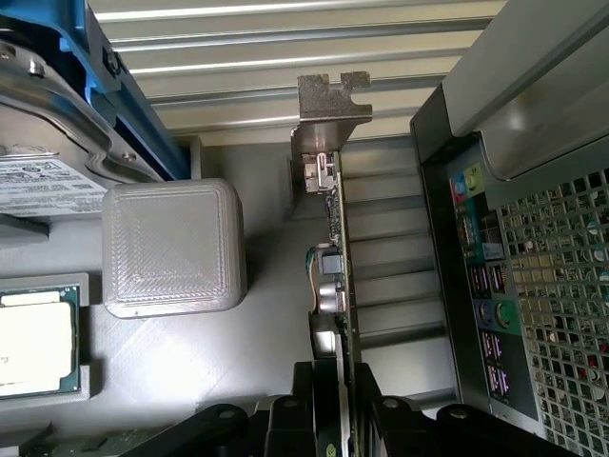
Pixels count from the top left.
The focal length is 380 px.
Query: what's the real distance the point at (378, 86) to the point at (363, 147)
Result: 4.4 cm.
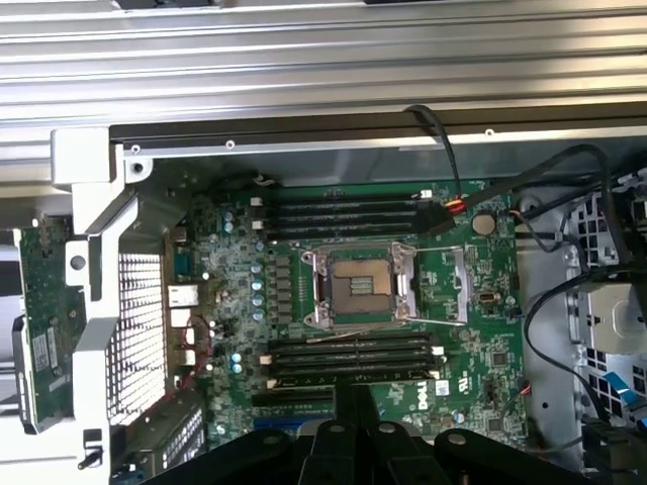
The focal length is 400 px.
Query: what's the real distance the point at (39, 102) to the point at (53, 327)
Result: 22.7 cm.
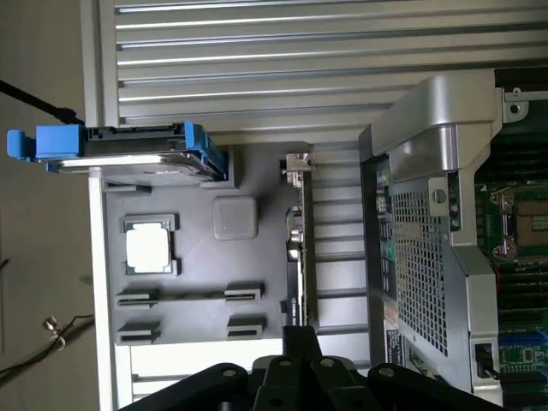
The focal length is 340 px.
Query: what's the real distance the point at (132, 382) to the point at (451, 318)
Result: 33.1 cm.
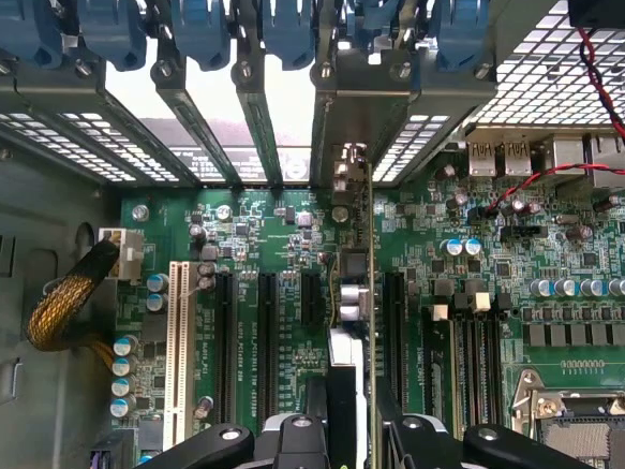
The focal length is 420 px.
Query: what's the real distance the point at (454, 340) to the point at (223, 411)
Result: 23.2 cm.
